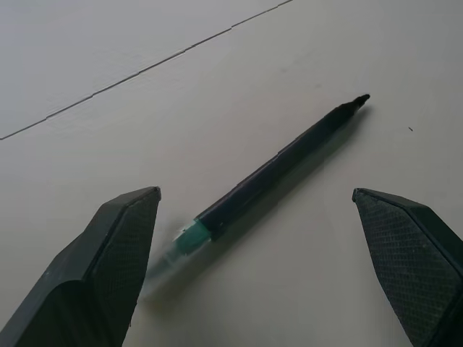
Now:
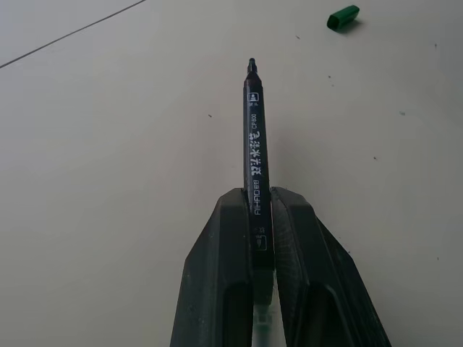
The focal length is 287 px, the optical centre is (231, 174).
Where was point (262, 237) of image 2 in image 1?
moved
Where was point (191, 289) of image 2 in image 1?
on the gripper
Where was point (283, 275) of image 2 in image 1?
on the gripper
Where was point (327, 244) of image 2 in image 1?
on the gripper
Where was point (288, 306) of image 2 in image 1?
on the gripper
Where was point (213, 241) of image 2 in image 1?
on the gripper
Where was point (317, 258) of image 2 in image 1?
on the gripper
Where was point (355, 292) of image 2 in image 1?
on the gripper
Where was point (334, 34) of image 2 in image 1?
out of view
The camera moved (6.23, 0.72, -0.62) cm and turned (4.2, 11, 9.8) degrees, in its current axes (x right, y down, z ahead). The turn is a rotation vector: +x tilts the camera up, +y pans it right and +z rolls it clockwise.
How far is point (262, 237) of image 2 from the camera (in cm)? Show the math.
Same point in image 1: it moved, so can't triangulate
Depth by eye ≈ 8.6 cm
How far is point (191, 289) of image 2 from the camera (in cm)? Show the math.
Same point in image 1: it moves with the camera, so can't triangulate
Depth by eye ≈ 6.2 cm
